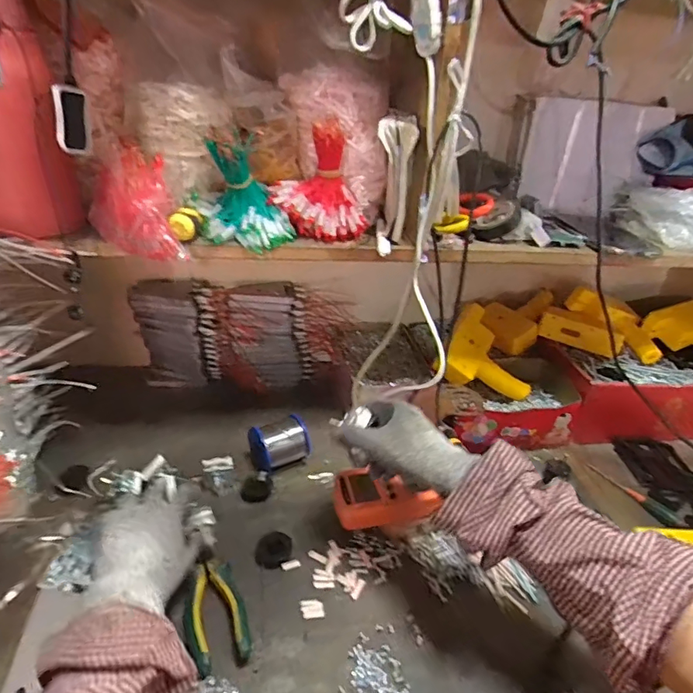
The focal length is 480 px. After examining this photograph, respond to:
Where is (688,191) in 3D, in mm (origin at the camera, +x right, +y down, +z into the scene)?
(434, -196, 597)

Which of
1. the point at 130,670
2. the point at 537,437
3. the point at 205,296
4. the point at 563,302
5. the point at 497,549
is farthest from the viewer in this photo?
the point at 563,302

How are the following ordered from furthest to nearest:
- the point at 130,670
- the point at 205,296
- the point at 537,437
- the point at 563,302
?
the point at 563,302 → the point at 205,296 → the point at 537,437 → the point at 130,670

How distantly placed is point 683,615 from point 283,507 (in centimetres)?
42.7

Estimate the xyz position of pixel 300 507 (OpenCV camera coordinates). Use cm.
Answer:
(-5.8, 20.6, 60.5)

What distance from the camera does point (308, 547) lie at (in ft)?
1.785

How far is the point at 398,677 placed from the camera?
1.378 feet

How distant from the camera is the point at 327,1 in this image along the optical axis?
1.527ft

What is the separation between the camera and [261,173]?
58.3 centimetres

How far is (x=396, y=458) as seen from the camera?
1.389 ft

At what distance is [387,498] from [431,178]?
13.91 inches

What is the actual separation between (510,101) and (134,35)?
0.520m

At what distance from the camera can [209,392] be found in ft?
2.731

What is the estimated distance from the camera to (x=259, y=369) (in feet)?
2.690

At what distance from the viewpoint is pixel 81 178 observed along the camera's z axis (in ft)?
1.829

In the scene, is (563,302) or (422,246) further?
(563,302)

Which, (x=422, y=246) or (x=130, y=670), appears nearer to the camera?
(x=130, y=670)

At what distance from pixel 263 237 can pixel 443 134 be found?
215 millimetres

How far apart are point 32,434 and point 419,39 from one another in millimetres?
658

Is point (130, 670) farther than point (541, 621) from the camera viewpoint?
No

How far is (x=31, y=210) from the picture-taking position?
1.608ft

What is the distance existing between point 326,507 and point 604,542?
0.348 metres

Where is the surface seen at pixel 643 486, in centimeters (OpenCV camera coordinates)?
(41.8, 19.7, 64.8)
